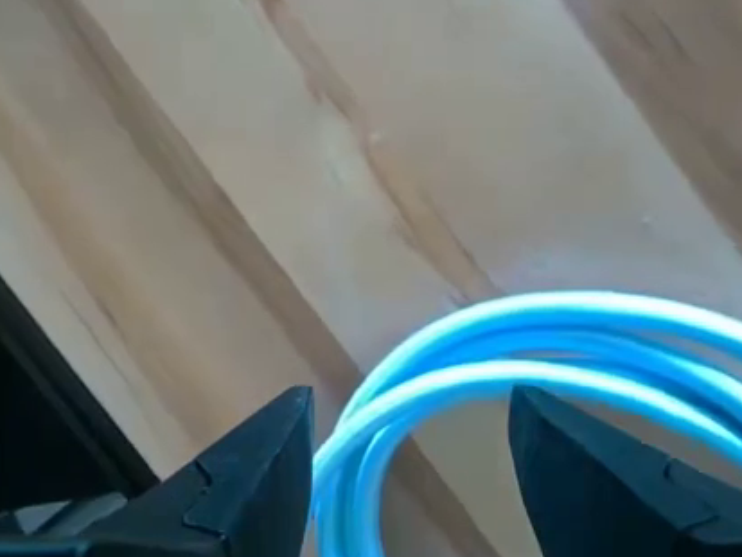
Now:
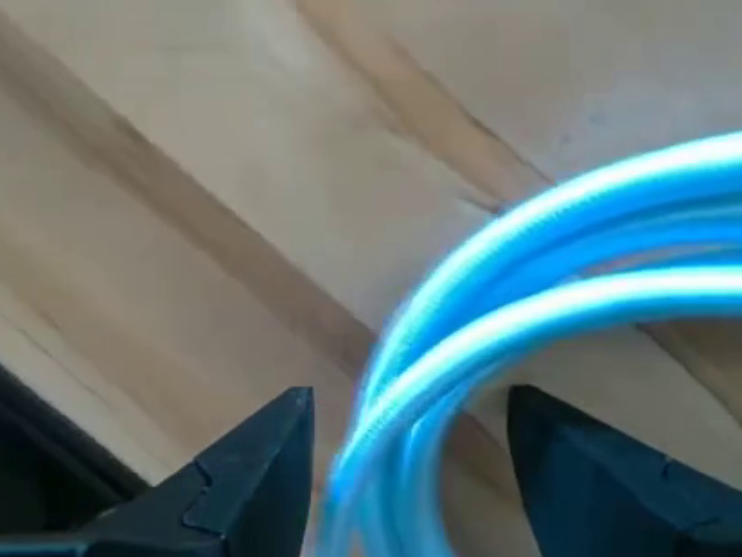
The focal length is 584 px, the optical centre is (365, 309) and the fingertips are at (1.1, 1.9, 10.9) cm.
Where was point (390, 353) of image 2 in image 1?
[369, 383]
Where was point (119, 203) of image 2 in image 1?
[197, 243]
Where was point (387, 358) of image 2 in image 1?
[365, 387]
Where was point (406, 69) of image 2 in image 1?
[427, 208]
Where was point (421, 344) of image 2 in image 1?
[391, 380]
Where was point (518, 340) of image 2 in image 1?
[462, 389]
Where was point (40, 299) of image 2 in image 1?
[108, 299]
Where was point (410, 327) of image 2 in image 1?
[387, 368]
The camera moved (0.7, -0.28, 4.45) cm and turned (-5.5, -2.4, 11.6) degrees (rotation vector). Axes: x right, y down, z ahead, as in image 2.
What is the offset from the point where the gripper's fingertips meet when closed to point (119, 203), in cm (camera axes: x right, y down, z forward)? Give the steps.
Match in image 1: (197, 243)
Lens distortion: small
With the camera's turn undone = (197, 243) rotated by (5.5, 2.4, -11.6) degrees = (206, 220)
Disparity in x = 206 − 119 = 87 px
Pixels from centre = 206 − 365 = -159 px
Depth = (focal length × move right − pixels from centre × move ahead) / disparity = (584 × 0.7 − (-159) × 4.45) / 87 = (408.8 − (-707.55)) / 87 = 1116.35 / 87 = 12.8 cm
Right of the camera = (x − centre x) × depth / focal length = (119 − 365) × 12.8 / 584 = -5.4 cm
Down from the camera = (y − centre y) × depth / focal length = (203 − 309) × 12.8 / 584 = -2.3 cm
Offset = (right, down, depth) − fingertips = (-5.4, -2.3, 12.8) − (1.1, 1.9, 10.9) = (-6.5, -4.2, 1.9) cm
If I closed now, would that point be between the fingertips? no
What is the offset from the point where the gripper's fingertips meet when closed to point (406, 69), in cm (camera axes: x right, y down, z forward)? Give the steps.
Match in image 1: (427, 208)
Lens distortion: small
With the camera's turn undone = (427, 208) rotated by (5.5, 2.4, -11.6) degrees = (425, 136)
Disparity in y = 136 − 69 = 67 px
Pixels from centre = 136 − 309 = -173 px
Depth = (focal length × move down − pixels from centre × move ahead) / disparity = (584 × (-0.28) − (-173) × 4.45) / 67 = (-163.52 − (-769.85)) / 67 = 606.33 / 67 = 9.0 cm
Right of the camera = (x − centre x) × depth / focal length = (406 − 365) × 9.0 / 584 = 0.6 cm
Down from the camera = (y − centre y) × depth / focal length = (69 − 309) × 9.0 / 584 = -3.7 cm
Offset = (right, down, depth) − fingertips = (0.6, -3.7, 9.0) − (1.1, 1.9, 10.9) = (-0.5, -5.6, -1.9) cm
If I closed now, would that point be between the fingertips? no
